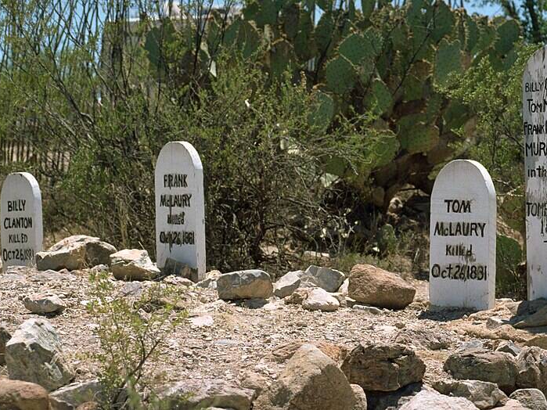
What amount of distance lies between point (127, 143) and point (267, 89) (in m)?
2.43

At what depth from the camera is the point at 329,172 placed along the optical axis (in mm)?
11390

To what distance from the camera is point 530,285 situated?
689 cm

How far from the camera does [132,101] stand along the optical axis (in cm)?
1046

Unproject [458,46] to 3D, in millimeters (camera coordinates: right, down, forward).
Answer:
(2173, -1857, 11914)

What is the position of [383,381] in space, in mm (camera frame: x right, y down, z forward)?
(545, 871, 5028)

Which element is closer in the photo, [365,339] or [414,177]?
[365,339]

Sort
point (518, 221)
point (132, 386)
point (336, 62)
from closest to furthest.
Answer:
point (132, 386) → point (518, 221) → point (336, 62)

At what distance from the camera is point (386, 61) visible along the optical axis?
12.9 metres

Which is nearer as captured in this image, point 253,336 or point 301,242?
point 253,336

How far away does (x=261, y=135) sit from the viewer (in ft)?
32.1

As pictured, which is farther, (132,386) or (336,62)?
(336,62)

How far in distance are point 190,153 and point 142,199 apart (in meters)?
2.30

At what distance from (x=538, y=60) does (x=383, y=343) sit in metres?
2.67

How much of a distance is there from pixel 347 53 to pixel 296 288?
210 inches

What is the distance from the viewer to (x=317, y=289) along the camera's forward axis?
7.10m

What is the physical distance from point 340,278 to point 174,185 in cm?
152

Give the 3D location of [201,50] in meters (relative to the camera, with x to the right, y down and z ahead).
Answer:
(-0.84, -1.81, 11.95)

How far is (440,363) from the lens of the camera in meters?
5.51

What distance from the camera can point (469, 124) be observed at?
1243 centimetres

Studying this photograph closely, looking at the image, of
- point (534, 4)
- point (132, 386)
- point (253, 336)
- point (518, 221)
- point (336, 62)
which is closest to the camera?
point (132, 386)

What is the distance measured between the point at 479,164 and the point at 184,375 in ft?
9.64

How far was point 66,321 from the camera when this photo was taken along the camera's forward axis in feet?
19.9
